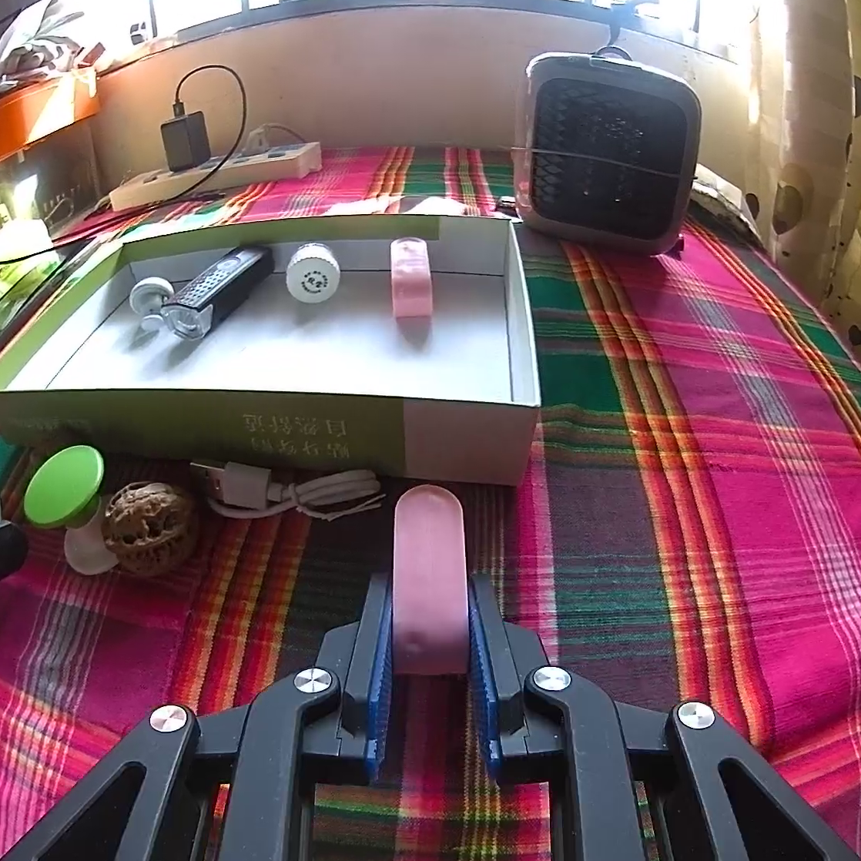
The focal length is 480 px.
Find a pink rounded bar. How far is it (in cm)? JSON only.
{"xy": [430, 552], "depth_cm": 11.1}
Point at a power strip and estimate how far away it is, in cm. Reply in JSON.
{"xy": [289, 159], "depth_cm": 37.9}
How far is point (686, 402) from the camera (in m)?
0.181
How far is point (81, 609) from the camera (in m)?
0.122
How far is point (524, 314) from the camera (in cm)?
15.7
